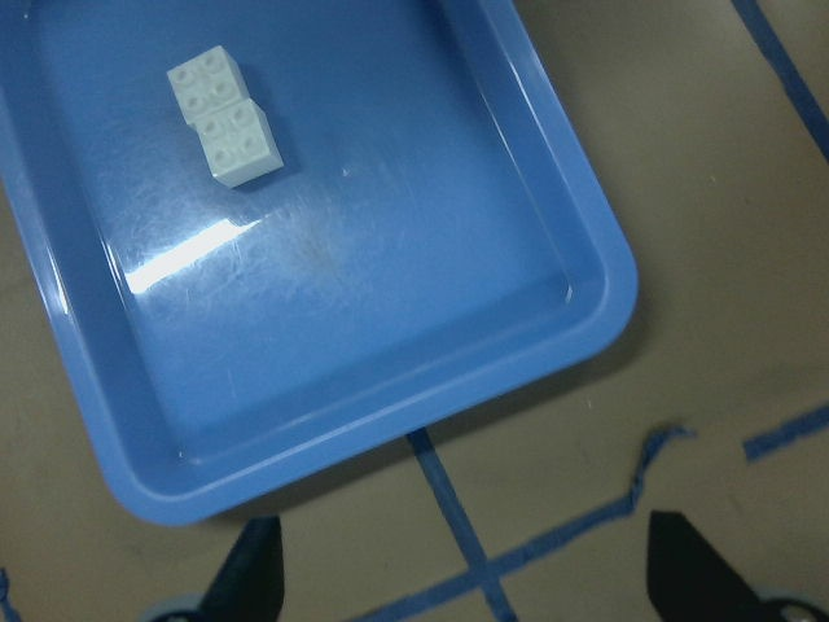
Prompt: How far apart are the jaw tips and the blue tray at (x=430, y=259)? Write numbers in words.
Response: One hundred sixty-six millimetres

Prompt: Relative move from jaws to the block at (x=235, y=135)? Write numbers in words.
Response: Left one hundred five millimetres / up one hundred thirty-four millimetres / forward one hundred fifty-six millimetres

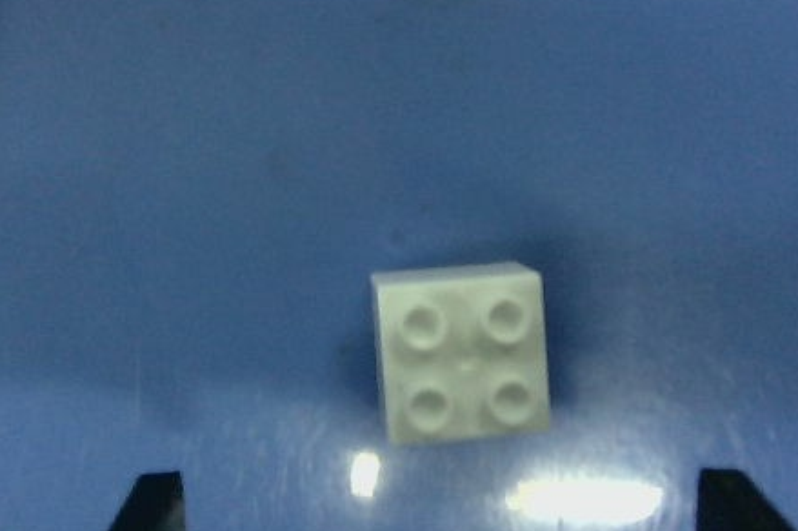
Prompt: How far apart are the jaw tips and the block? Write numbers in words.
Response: Thirty-six millimetres

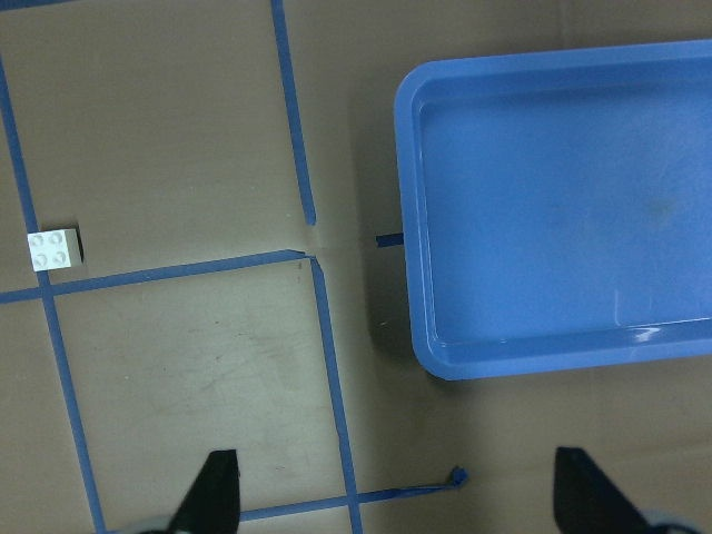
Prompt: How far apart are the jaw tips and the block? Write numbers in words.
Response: Four hundred thirteen millimetres

